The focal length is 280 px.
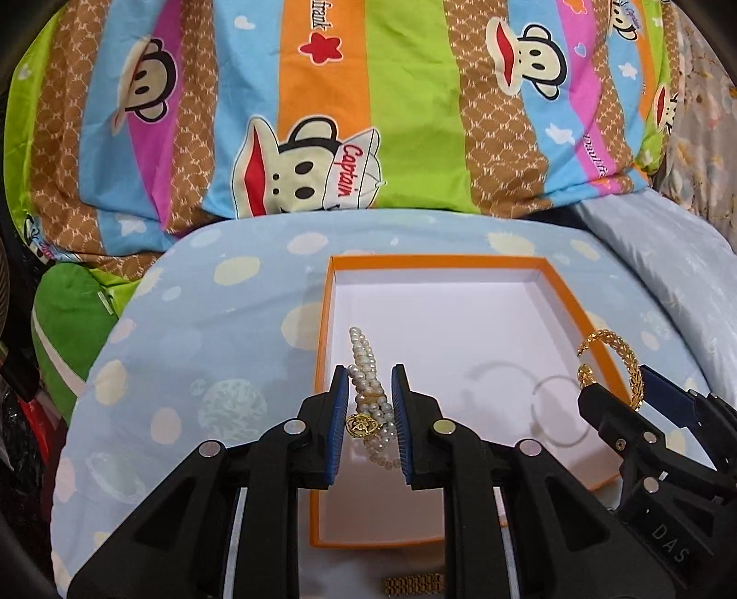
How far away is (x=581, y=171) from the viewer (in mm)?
380

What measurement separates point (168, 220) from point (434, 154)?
434mm

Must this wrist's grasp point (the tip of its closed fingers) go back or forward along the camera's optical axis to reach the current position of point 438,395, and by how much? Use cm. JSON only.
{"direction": "forward", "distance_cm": 4.2}

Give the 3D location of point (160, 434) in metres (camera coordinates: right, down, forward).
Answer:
(-0.144, 0.094, 0.140)

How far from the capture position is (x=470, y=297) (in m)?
0.24

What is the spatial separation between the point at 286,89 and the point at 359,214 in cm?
21.4

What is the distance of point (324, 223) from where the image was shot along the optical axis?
1.091ft

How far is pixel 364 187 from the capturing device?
0.36m

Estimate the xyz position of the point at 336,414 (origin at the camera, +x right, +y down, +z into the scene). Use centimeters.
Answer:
(-1.0, 3.6, 8.3)

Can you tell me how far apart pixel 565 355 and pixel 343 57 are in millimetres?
473

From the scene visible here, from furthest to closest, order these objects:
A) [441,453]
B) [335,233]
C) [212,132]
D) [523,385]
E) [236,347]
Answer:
1. [212,132]
2. [335,233]
3. [236,347]
4. [523,385]
5. [441,453]

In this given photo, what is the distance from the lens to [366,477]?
0.443 feet

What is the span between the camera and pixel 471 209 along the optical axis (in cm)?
35.9

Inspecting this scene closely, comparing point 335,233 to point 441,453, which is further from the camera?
point 335,233

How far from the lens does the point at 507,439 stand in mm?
146

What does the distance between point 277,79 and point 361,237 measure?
266mm

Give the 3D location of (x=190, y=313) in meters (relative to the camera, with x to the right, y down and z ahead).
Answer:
(-0.164, 0.013, 0.223)

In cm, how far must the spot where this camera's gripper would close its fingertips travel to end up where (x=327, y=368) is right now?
5.5

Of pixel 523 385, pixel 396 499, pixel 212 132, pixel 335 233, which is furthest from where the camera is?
pixel 212 132

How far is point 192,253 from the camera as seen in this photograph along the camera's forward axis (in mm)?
298

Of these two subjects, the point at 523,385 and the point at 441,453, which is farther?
the point at 523,385

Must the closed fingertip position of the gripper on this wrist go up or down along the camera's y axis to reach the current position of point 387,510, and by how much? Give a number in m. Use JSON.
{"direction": "down", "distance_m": 0.078}

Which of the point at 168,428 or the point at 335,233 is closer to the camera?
the point at 168,428

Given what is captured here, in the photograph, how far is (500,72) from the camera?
0.34 m

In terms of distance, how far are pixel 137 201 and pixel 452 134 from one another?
20.59 inches

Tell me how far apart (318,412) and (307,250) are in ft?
0.75

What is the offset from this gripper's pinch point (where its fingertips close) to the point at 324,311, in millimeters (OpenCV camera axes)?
(-30, -26, 58)
